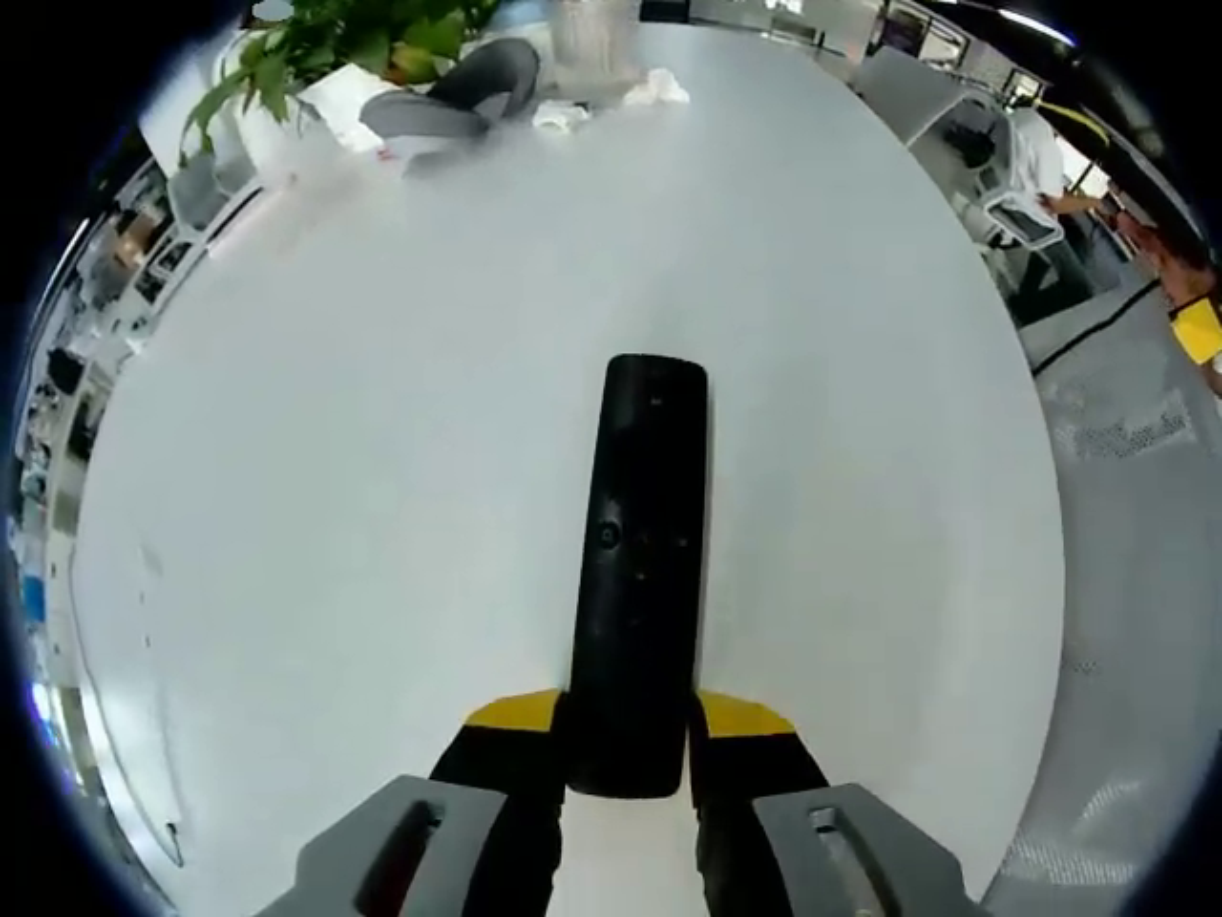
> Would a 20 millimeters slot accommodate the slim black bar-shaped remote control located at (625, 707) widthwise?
no
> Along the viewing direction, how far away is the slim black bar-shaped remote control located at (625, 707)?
~10.6 centimeters
